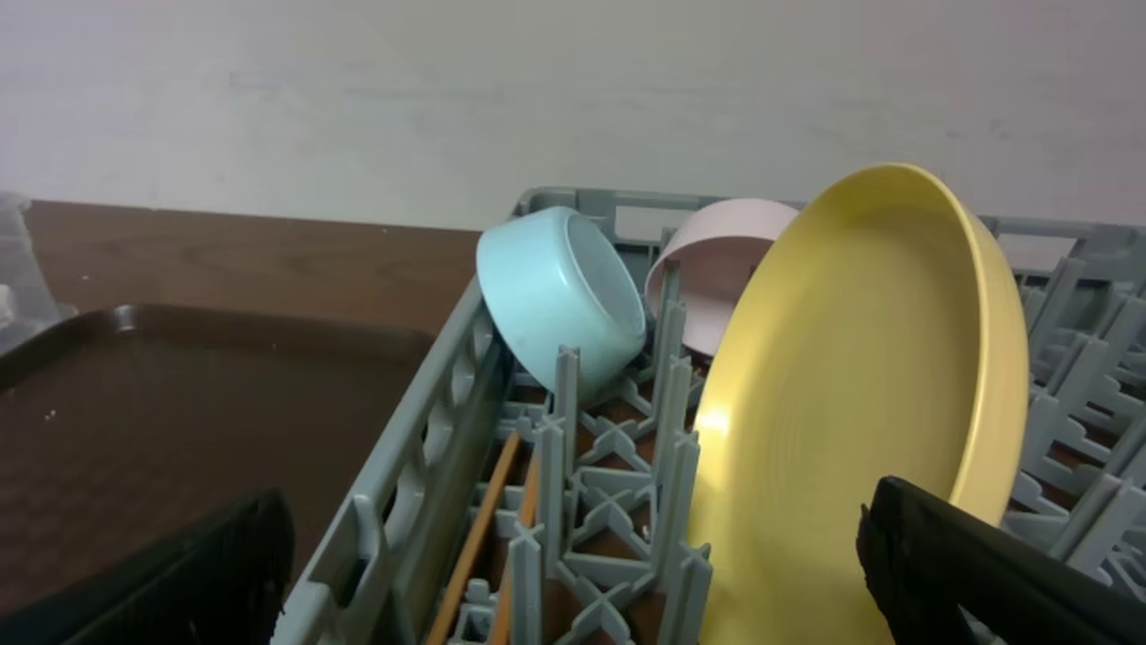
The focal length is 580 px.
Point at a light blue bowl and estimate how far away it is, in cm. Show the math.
Position in the image: (559, 289)
Opposite edges: (514, 218), (609, 378)
Span in the image = sqrt((609 - 514)**2 + (378 - 218)**2) = 186 px
Physical span ~ 10.5 cm
Distance = focal length * physical span / span in the image = 580 * 10.5 / 186 = 32.7 cm
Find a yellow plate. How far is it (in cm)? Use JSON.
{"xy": [865, 387], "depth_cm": 20.5}
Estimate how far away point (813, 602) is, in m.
0.193
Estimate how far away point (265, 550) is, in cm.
8.7
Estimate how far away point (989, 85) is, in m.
0.504
